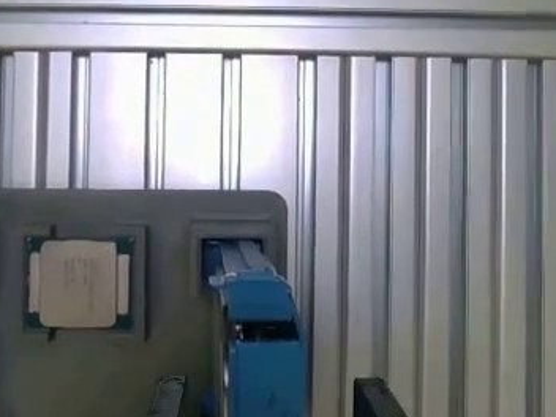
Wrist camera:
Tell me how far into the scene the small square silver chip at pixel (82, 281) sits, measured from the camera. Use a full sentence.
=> The distance between the lens and the small square silver chip at pixel (82, 281) is 29.5 cm.
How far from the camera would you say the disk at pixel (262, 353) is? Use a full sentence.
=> The depth of the disk at pixel (262, 353) is 16.5 cm.
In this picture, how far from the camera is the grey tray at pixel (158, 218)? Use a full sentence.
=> The grey tray at pixel (158, 218) appears at a camera distance of 31.2 cm.
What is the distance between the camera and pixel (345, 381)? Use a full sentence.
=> In this image, the depth of pixel (345, 381) is roughly 33.2 cm.
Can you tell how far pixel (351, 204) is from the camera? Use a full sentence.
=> From where the picture was taken, pixel (351, 204) is about 32.8 cm away.
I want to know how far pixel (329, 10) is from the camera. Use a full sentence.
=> The camera is separated from pixel (329, 10) by 32.2 cm.
